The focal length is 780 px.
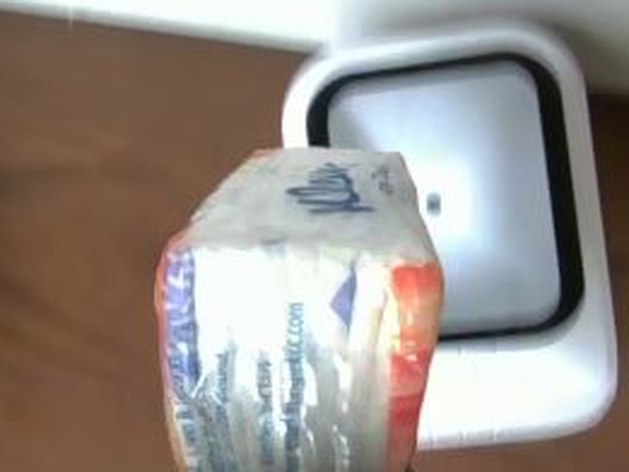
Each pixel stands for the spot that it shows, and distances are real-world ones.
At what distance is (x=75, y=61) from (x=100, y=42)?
0.047ft

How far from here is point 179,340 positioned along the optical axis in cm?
6.8

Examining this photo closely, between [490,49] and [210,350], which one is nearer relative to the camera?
[210,350]

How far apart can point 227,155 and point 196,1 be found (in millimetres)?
66

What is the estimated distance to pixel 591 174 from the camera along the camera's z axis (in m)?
0.228

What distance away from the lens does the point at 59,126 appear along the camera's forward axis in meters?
0.344

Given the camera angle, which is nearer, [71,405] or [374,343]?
[374,343]

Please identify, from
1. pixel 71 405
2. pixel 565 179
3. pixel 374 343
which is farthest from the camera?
pixel 71 405

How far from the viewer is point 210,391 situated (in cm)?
6.8

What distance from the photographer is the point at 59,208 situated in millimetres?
332

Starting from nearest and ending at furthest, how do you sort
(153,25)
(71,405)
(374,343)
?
(374,343) < (71,405) < (153,25)

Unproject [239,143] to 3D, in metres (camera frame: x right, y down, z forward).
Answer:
(-0.032, -0.039, 0.330)

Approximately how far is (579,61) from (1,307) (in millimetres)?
252

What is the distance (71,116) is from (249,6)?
0.095 meters

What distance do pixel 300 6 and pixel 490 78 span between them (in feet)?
0.367

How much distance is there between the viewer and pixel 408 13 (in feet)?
0.983

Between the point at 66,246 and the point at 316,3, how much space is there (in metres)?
0.144

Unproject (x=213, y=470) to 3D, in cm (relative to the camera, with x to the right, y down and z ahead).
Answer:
(-0.9, 2.1, 6.9)

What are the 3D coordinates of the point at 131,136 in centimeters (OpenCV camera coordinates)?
(-8.0, -4.4, 33.8)

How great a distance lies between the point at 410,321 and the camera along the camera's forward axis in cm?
6.7

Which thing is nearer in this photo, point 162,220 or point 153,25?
point 162,220

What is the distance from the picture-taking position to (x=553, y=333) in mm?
226

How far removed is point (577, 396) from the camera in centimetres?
23.3
